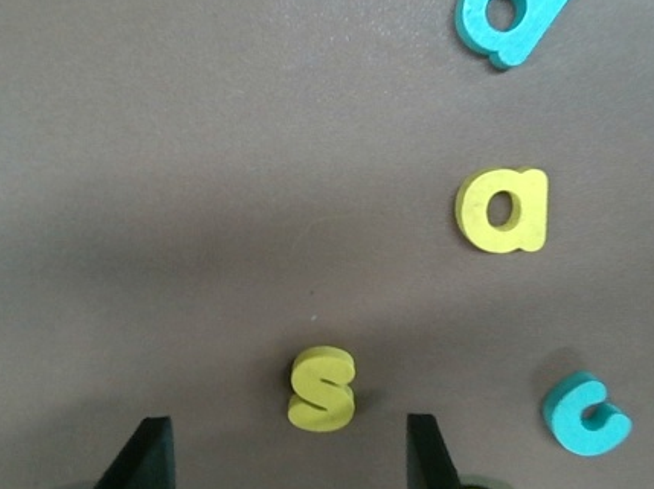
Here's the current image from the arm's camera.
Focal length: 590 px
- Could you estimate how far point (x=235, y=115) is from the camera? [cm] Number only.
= 16.7
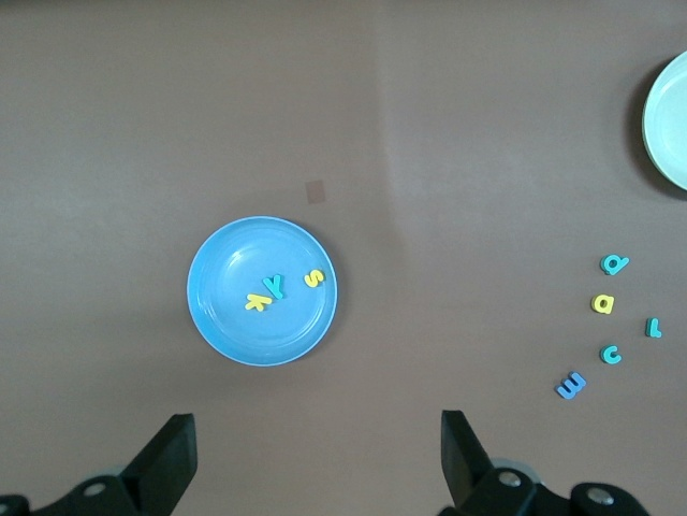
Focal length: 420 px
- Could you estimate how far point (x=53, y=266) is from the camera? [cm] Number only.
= 57.3
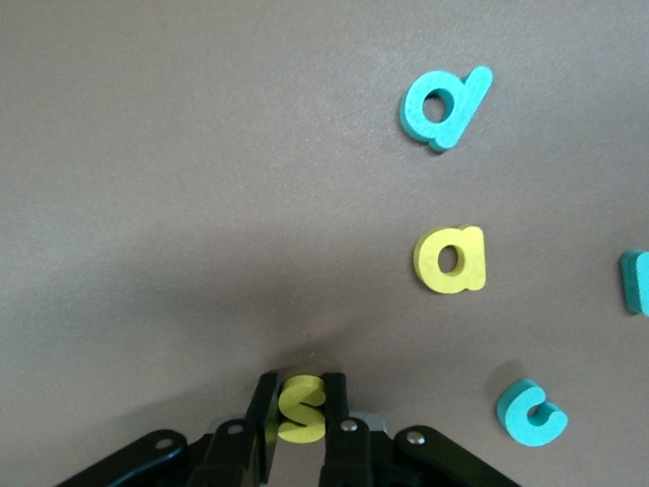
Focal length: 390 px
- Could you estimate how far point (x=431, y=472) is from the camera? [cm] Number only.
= 9.7
